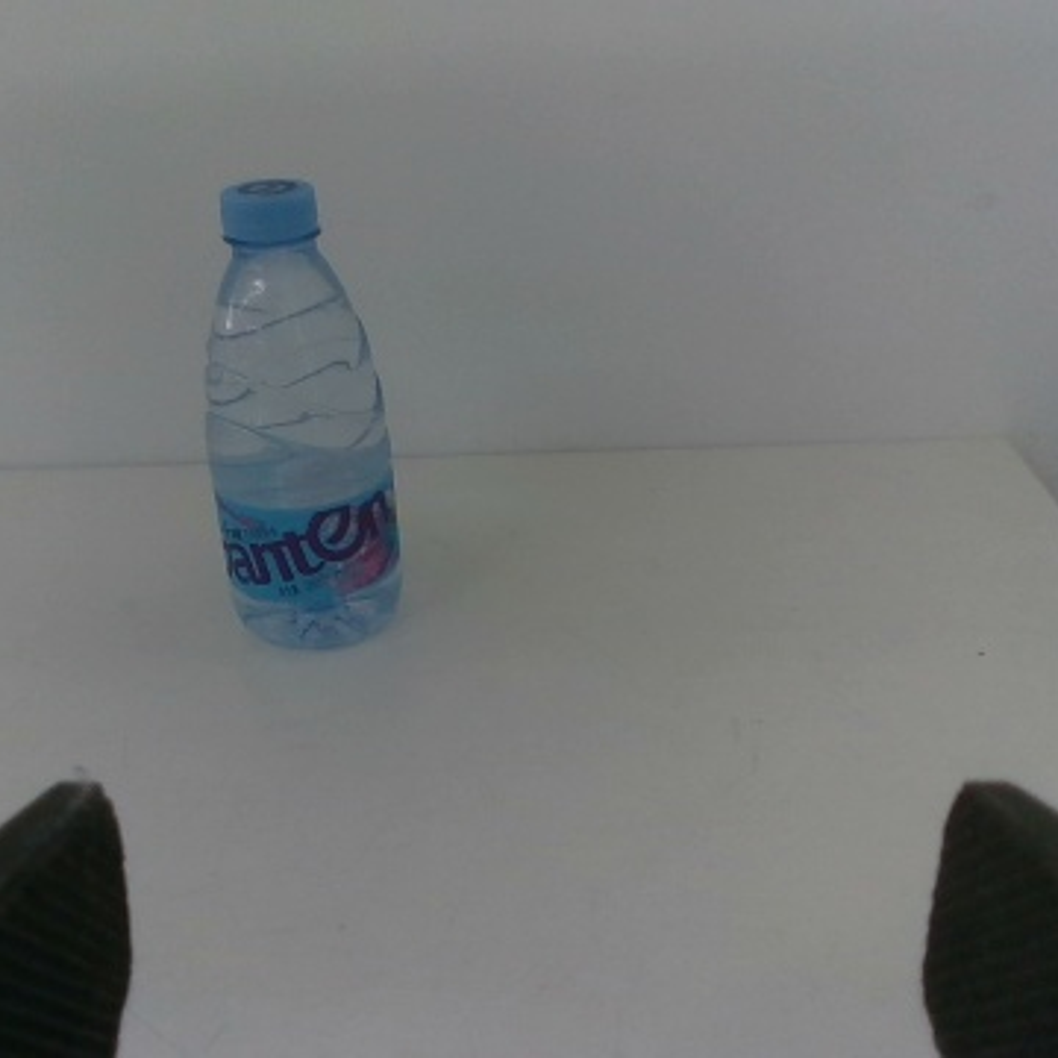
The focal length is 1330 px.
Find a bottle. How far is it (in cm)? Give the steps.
Pixel: (298, 442)
Edge pixels: (256, 183), (331, 648)
Apparent size = √((331 - 256)² + (648 - 183)²) = 471 px
True size ≈ 16.8 cm
Distance = focal length · true size / apparent size = 1330 · 16.8 / 471 = 47.4 cm
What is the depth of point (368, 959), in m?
0.356
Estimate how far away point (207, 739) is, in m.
0.450
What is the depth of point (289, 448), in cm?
46.0
